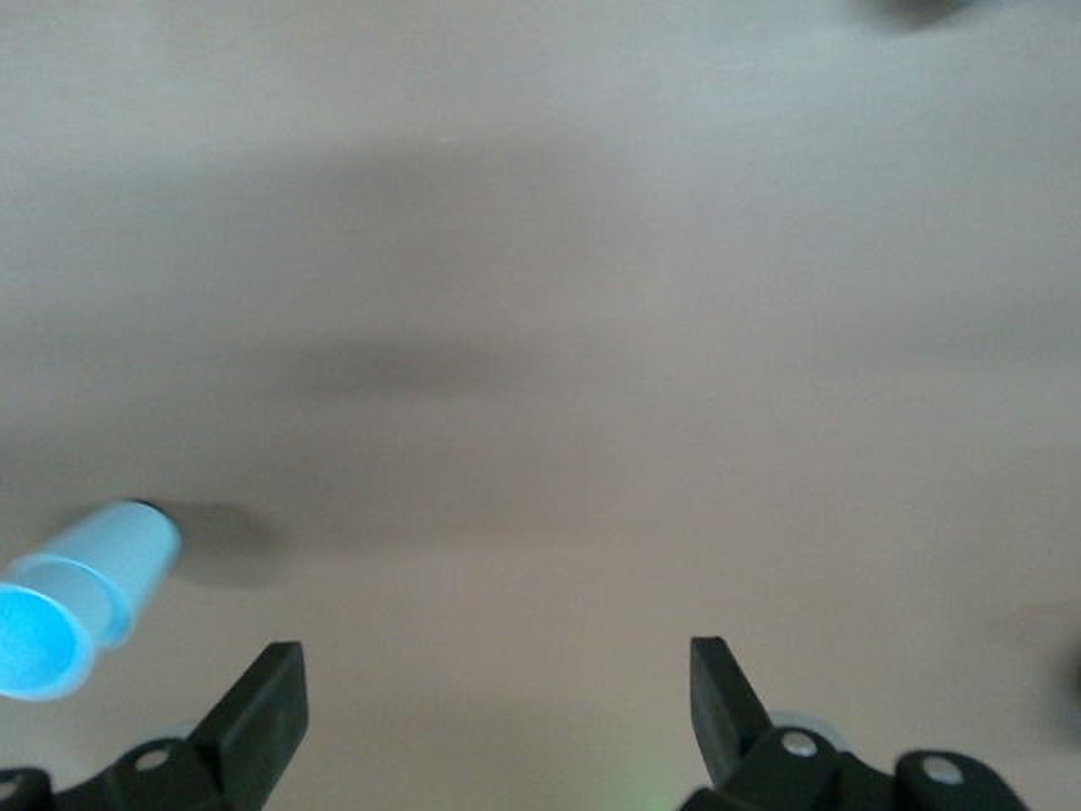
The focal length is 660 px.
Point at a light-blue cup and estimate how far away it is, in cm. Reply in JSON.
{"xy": [73, 598], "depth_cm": 38.3}
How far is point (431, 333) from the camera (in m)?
0.426
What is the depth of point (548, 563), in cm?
49.8
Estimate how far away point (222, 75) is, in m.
0.367
